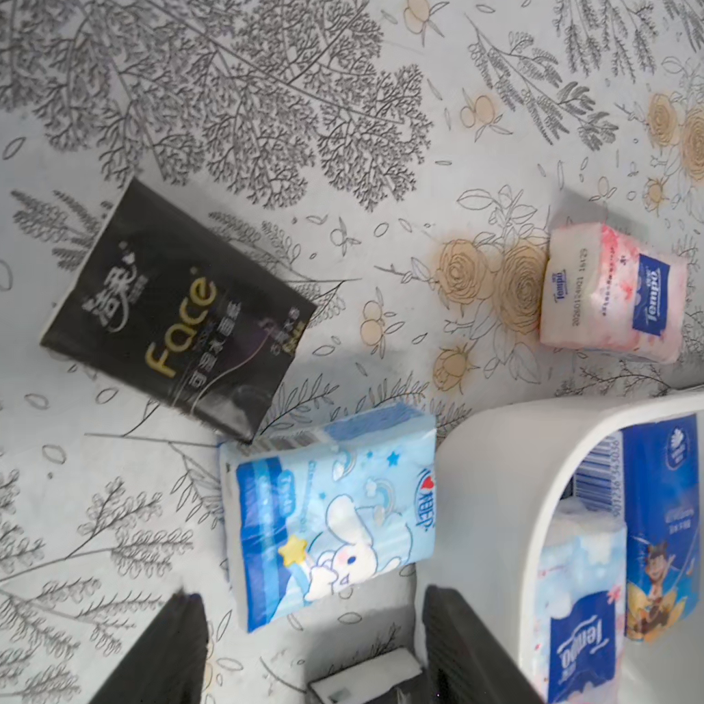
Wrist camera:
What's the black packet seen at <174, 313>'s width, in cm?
6 cm or so.

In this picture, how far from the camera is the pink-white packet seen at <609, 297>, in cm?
Roughly 20 cm from the viewpoint.

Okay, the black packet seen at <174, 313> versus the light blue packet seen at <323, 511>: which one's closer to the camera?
The black packet is closer to the camera.

